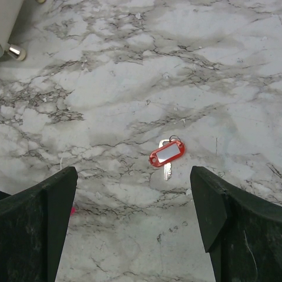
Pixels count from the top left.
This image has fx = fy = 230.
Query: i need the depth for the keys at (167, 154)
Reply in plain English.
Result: Judging by eye, the keys at (167, 154) are 29.4 cm from the camera.
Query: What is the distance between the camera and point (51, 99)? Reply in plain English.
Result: From the viewpoint of this photo, point (51, 99) is 38.7 cm away.
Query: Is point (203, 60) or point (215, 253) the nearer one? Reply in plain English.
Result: Comparing point (203, 60) and point (215, 253), the smaller distance from the camera belongs to point (215, 253).
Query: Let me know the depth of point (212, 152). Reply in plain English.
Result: Relative to the camera, point (212, 152) sits at a depth of 27.9 cm.
